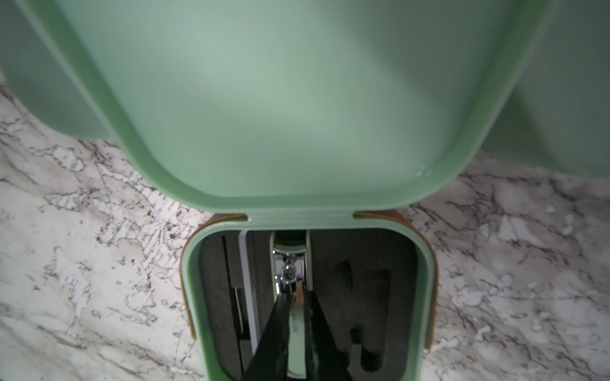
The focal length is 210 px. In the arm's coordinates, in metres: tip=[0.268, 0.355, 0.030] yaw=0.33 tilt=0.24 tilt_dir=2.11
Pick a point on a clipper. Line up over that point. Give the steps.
Clipper: at (289, 270)
Where the gripper would land: (299, 305)
Offset right in the picture ≈ -0.004 m
Offset up in the picture ≈ 0.016 m
Picture right, in the arm's axes = (cos(yaw), sin(yaw)) = (cos(0.33), sin(0.33)) = (0.946, 0.324)
Picture up, in the arm's axes = (-sin(yaw), cos(yaw)) = (-0.324, 0.946)
Move = offset right × picture right + offset up × picture up = -0.004 × (0.946, 0.324) + 0.016 × (-0.324, 0.946) = (-0.009, 0.014) m
New position = tip + move = (0.268, 0.355) + (-0.009, 0.014) = (0.259, 0.369) m
Distance to move = √((-0.009)² + 0.014²) = 0.017 m
Lined up already (within 0.02 m)? 0.017 < 0.02, so yes
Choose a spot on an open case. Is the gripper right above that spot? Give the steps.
Open case: at (194, 280)
Where the gripper would land: (299, 305)
Offset right in the picture ≈ -0.047 m
Offset up in the picture ≈ 0.010 m
Picture right, in the arm's axes = (cos(yaw), sin(yaw)) = (cos(0.33), sin(0.33)) = (0.946, 0.324)
Picture up, in the arm's axes = (-sin(yaw), cos(yaw)) = (-0.324, 0.946)
Move = offset right × picture right + offset up × picture up = -0.047 × (0.946, 0.324) + 0.010 × (-0.324, 0.946) = (-0.048, -0.006) m
New position = tip + move = (0.268, 0.355) + (-0.048, -0.006) = (0.220, 0.349) m
Distance to move = √((-0.048)² + (-0.006)²) = 0.048 m
Lined up (within 0.02 m)? 0.048 ≥ 0.02, so no
